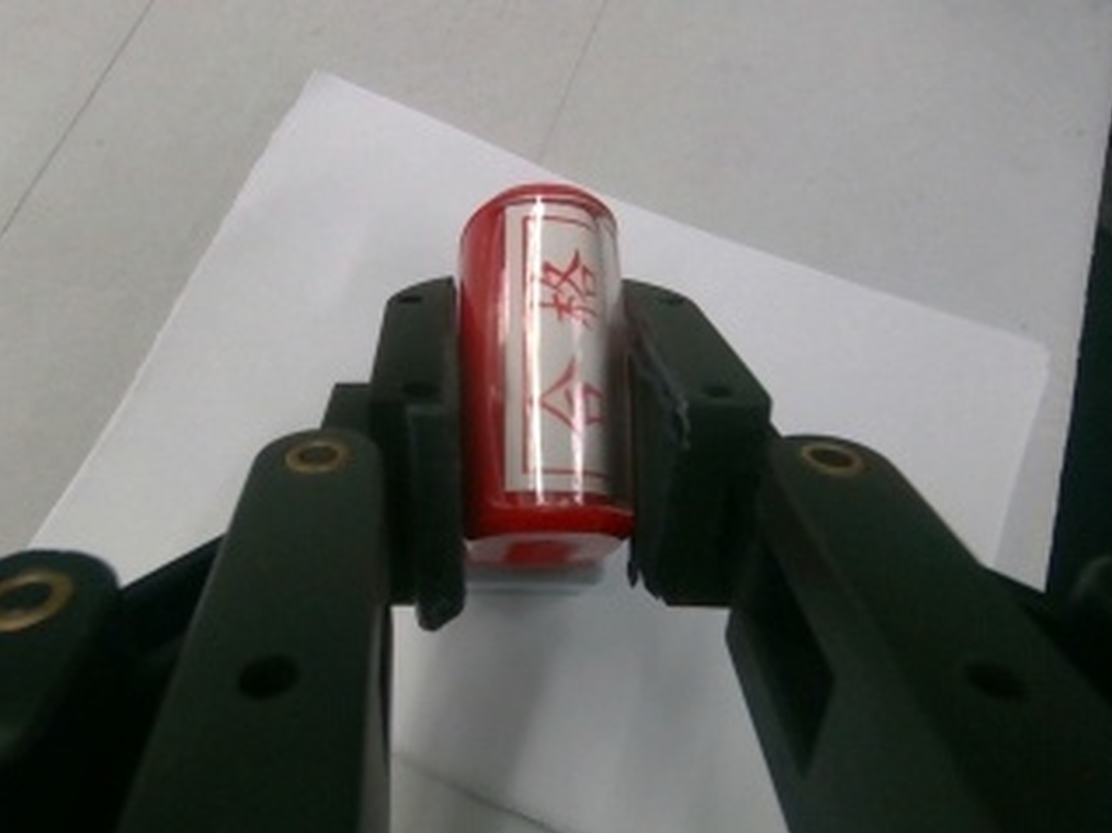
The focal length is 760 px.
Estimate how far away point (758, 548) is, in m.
0.080
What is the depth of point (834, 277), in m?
0.142
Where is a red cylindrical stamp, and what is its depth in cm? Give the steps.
Position in the image: (545, 423)
Opposite edges: (535, 186), (551, 565)
Size in the image = √((551 - 535)² + (565 - 186)²) = 379 px
True size ≈ 5.2 cm
Distance from the camera = focal length × true size / size in the image = 760 × 5.2 / 379 = 10.4 cm
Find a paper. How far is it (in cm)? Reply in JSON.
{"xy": [569, 709], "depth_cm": 11.8}
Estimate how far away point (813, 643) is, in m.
0.074
